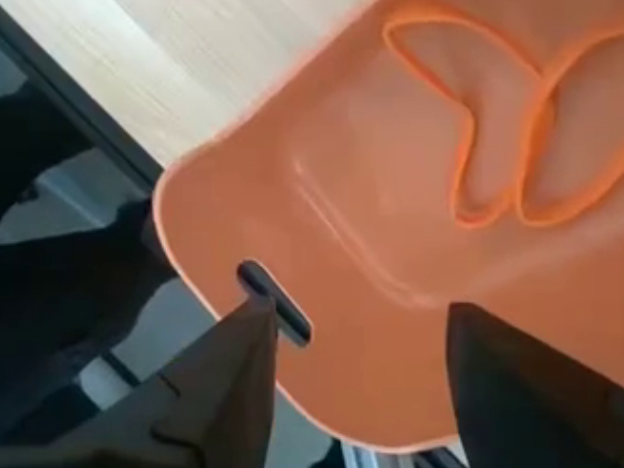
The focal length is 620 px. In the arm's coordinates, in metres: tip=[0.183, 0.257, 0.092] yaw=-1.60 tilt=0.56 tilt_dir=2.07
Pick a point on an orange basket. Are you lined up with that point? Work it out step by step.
Orange basket: pixel (586, 145)
Where the gripper would land: (498, 115)
Gap right in the image ≈ 0.025 m
Gap up in the image ≈ -0.003 m
Image right, in the arm's axes = (cos(yaw), sin(yaw)) = (cos(-1.60), sin(-1.60)) = (-0.029, -1.000)
Image up, in the arm's axes = (-sin(yaw), cos(yaw)) = (1.000, -0.029)
Move = gap right × image right + gap up × image up = 0.025 × (-0.029, -1.000) + (-0.003) × (1.000, -0.029) = (-0.004, -0.025) m
New position = tip + move = (0.183, 0.257) + (-0.004, -0.025) = (0.179, 0.232) m
Distance to move = √((-0.004)² + (-0.025)²) = 0.025 m
Lined up (within 0.02 m)? 0.025 ≥ 0.02, so no
